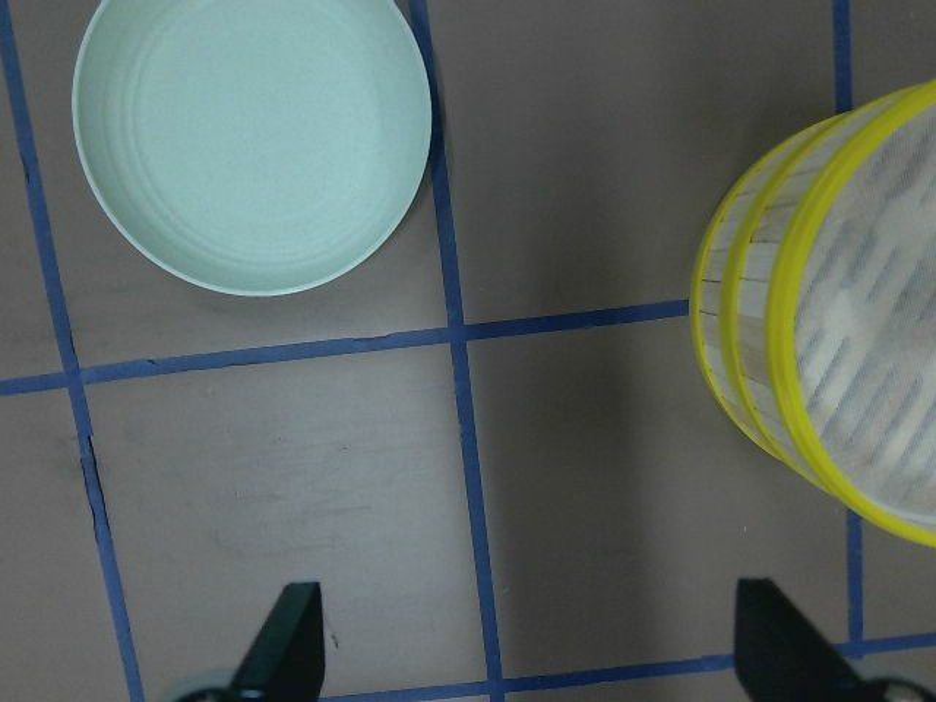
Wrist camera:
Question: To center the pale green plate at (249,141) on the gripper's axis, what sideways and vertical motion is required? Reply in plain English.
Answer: The sideways and vertical offset from the gripper's axis to the pale green plate is 5.7 inches left and 6.2 inches up.

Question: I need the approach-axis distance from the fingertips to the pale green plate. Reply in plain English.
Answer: Counting only the direction the gripper points, the pale green plate is ahead of the jaw tips by 10.1 inches.

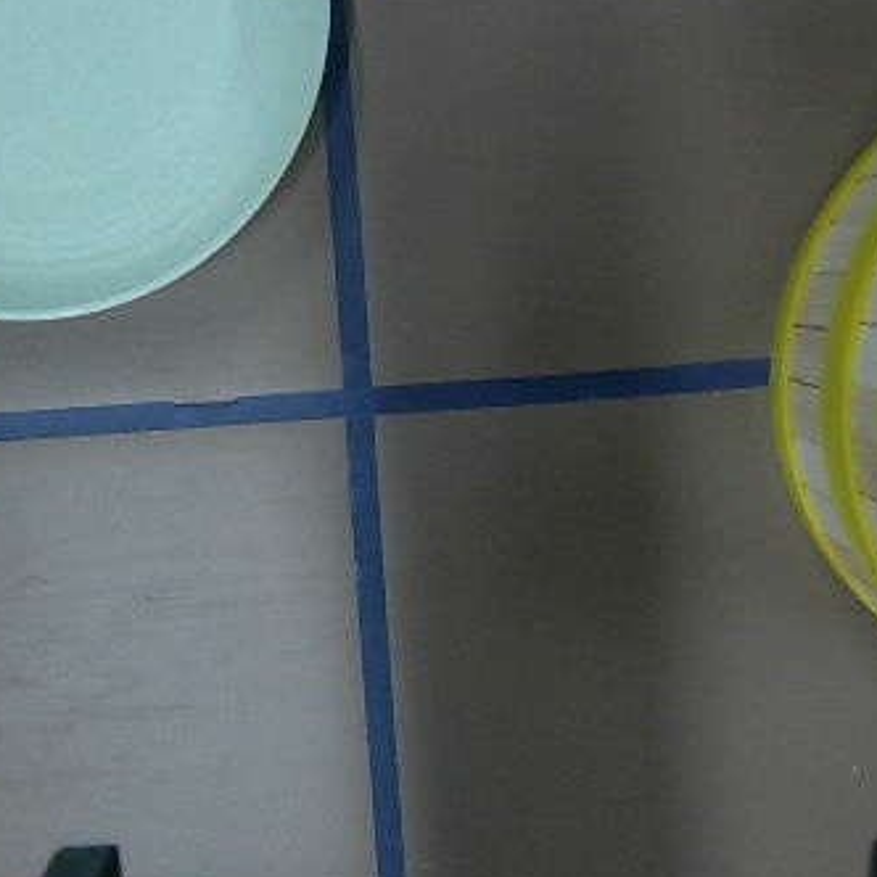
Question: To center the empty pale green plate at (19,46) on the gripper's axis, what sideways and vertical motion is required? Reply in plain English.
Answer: The sideways and vertical offset from the gripper's axis to the empty pale green plate is 5.4 inches left and 6.3 inches up.

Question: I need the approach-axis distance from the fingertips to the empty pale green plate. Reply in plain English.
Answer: Counting only the direction the gripper points, the empty pale green plate is ahead of the jaw tips by 10.4 inches.

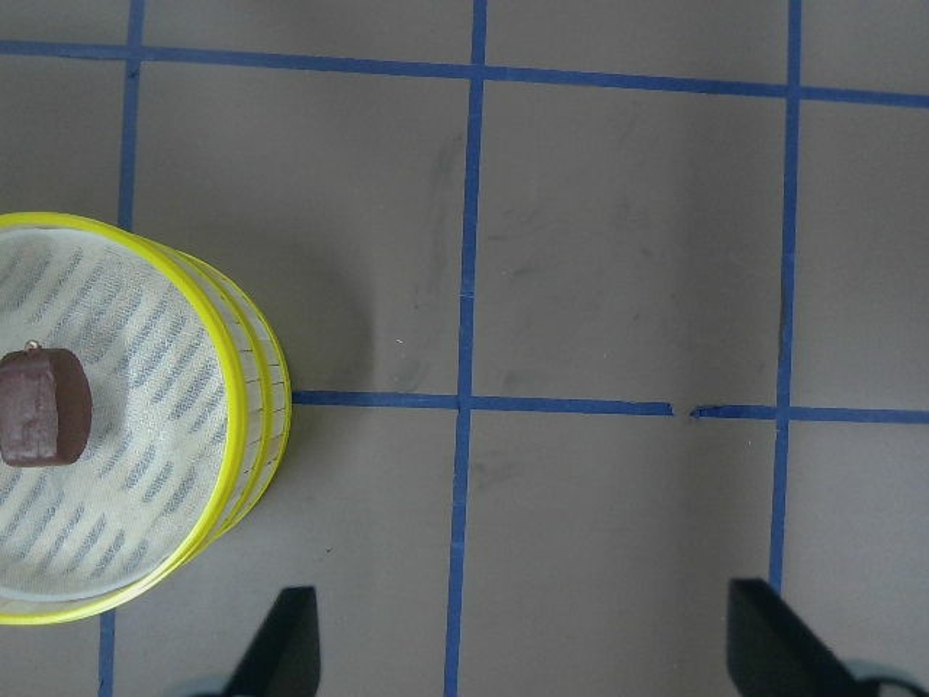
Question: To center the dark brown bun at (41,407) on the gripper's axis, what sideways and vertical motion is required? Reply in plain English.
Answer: The sideways and vertical offset from the gripper's axis to the dark brown bun at (41,407) is 9.2 inches left and 0.4 inches up.

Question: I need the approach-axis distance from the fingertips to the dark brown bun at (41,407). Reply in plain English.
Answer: Counting only the direction the gripper points, the dark brown bun at (41,407) is ahead of the jaw tips by 7.4 inches.

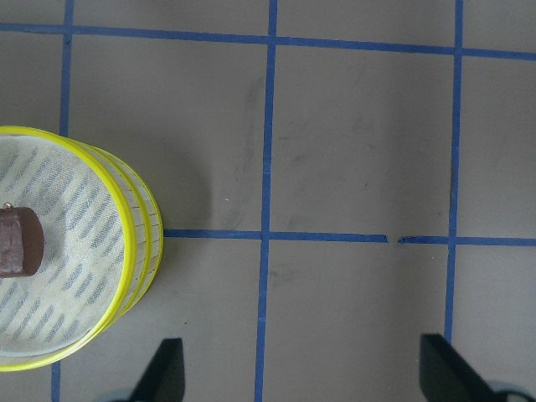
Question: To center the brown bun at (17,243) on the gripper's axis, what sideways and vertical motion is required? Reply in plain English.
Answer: The sideways and vertical offset from the gripper's axis to the brown bun at (17,243) is 9.1 inches left and 0.2 inches up.

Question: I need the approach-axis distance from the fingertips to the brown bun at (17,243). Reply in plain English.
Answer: Counting only the direction the gripper points, the brown bun at (17,243) is ahead of the jaw tips by 7.0 inches.

